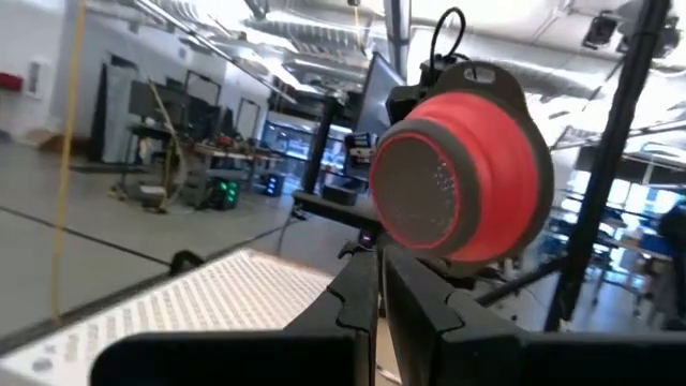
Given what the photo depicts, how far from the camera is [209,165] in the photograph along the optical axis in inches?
193.46

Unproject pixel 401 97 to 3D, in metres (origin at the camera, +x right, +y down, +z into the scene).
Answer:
(0.076, -0.136, 0.474)

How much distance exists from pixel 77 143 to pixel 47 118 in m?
0.45

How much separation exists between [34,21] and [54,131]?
1386 mm

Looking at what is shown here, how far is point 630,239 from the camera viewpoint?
4.23 metres

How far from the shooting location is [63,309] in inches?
78.46

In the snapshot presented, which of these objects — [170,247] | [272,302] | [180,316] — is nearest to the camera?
[180,316]

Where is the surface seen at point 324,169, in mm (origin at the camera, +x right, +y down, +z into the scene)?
(-88, -109, 1419)

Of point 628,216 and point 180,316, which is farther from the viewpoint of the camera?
point 628,216

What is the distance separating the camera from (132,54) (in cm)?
489.6

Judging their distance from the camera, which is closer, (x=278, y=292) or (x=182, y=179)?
(x=278, y=292)

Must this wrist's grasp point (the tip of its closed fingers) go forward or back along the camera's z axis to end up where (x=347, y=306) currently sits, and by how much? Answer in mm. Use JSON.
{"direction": "back", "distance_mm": 42}

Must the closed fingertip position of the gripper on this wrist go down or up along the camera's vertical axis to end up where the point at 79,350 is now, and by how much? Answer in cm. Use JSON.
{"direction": "down", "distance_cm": 8.3}

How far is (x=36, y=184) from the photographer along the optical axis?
157.18 inches

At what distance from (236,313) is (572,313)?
0.69 meters

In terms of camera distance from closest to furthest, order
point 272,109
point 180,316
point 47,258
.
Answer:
point 180,316 < point 47,258 < point 272,109

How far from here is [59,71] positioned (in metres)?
4.72

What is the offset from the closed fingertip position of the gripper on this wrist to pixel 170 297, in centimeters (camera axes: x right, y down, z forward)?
(-17.5, 7.6, 21.7)

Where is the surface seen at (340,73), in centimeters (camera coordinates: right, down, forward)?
(-7.9, -179.1, 504.0)

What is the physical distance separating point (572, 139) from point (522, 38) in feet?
4.72

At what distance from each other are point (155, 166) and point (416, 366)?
5.38 metres

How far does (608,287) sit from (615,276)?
0.956 feet

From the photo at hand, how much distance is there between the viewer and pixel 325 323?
6.1cm

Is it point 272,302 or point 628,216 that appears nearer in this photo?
point 272,302

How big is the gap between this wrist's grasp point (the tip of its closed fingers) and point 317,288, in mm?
350

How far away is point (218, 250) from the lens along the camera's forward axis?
11.629ft

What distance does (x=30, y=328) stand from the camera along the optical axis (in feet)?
5.81
